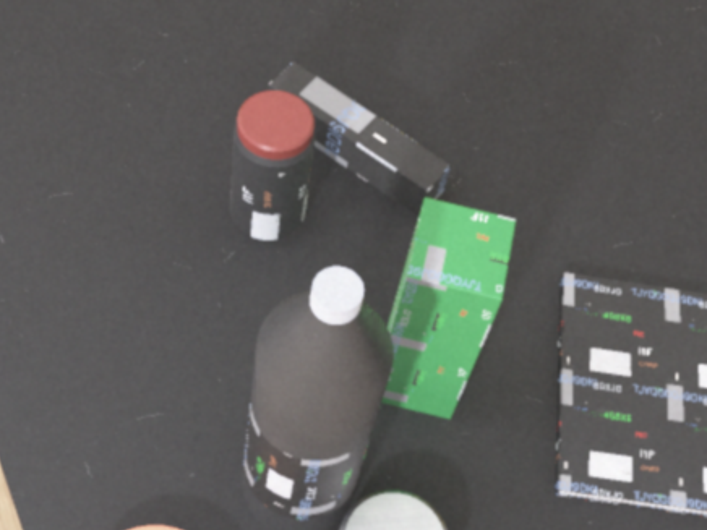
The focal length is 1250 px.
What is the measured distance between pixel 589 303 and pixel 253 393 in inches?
15.21

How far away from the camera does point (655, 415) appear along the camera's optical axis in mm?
1049

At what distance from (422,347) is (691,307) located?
0.298 metres

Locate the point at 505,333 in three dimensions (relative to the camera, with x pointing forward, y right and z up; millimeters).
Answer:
(1087, 132, -59)

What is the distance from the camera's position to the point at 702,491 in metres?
1.018

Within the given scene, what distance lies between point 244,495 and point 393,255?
0.259 metres

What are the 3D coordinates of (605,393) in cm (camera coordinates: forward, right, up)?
(105.5, 21.3, -10.8)

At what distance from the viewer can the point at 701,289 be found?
113.3 cm

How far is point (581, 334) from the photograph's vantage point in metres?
1.082

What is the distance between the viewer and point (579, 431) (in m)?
1.034

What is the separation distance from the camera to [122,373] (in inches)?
40.45

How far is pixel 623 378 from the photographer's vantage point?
3.491 feet

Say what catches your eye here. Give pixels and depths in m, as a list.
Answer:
- jar [271,164]: 1.006 m
- box [367,141]: 1.122 m
- book [639,397]: 1.056 m

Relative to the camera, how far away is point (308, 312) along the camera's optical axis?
747mm
